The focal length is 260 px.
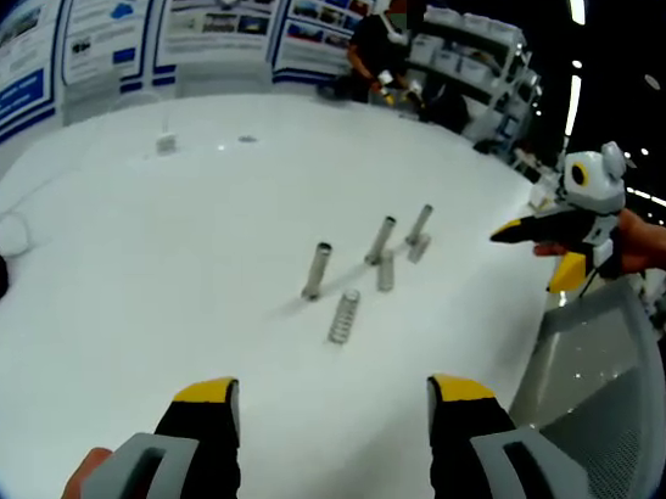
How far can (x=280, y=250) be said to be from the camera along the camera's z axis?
0.263 metres

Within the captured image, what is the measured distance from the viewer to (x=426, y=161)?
66.6 cm

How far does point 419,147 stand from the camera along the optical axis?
0.776m

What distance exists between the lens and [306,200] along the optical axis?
346mm

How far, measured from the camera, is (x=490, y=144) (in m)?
1.303

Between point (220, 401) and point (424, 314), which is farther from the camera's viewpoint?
point (424, 314)

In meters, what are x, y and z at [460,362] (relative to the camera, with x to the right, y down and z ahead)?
(0.123, 0.106, 0.208)

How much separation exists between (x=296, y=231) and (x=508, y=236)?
26.0 centimetres

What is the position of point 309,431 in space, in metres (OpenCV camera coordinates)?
(-0.015, 0.120, 0.140)

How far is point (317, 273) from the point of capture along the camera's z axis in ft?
0.662

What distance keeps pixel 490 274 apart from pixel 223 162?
45.0cm

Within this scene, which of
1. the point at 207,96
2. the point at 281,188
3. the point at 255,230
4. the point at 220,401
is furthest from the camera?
the point at 207,96

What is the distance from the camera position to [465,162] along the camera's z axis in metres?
0.858

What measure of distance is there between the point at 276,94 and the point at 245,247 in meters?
1.023

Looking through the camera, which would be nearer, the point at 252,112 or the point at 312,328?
the point at 312,328

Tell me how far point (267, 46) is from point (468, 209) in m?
2.157

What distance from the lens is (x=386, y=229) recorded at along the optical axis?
0.250 m
